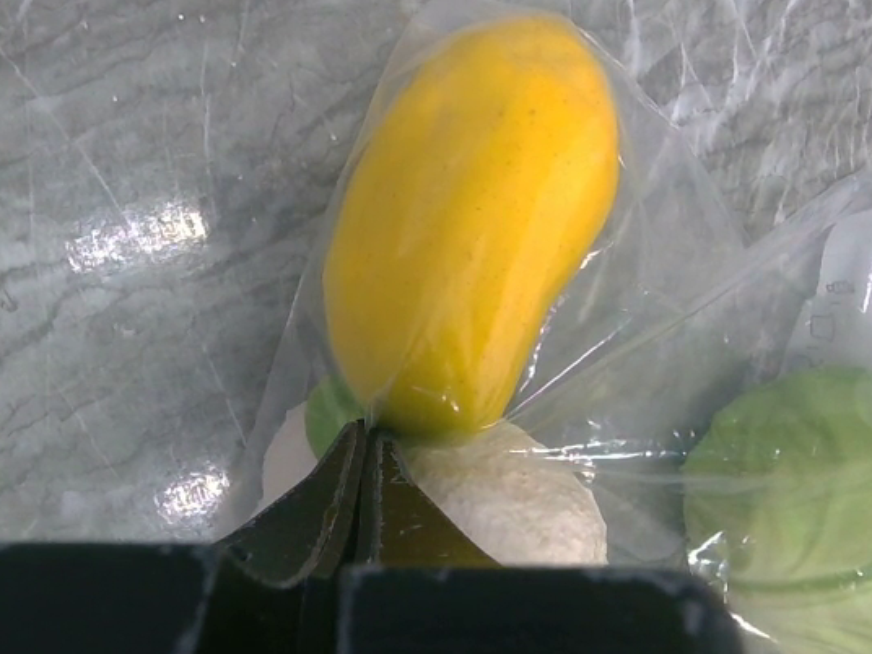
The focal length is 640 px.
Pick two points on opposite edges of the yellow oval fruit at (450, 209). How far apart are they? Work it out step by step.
Physical span ≈ 5.8 cm
Endpoints: (357, 160), (571, 274)
Span in the image = √((571 − 357)² + (274 − 160)²) = 242 px
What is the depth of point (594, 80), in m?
0.155
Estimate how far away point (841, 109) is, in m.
0.229
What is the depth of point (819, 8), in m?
0.220
